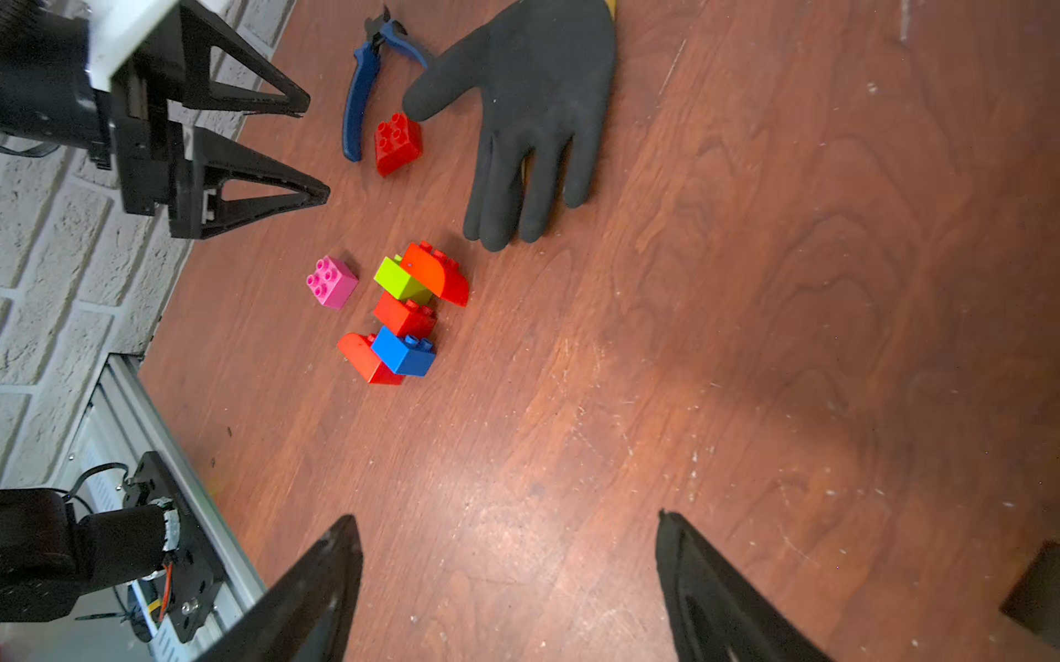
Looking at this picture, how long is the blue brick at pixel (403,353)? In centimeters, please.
4.4 cm
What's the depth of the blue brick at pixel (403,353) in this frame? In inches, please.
10.2 in
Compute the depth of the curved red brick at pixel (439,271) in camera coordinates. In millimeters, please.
257 mm
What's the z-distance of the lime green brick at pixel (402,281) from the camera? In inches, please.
10.6 in
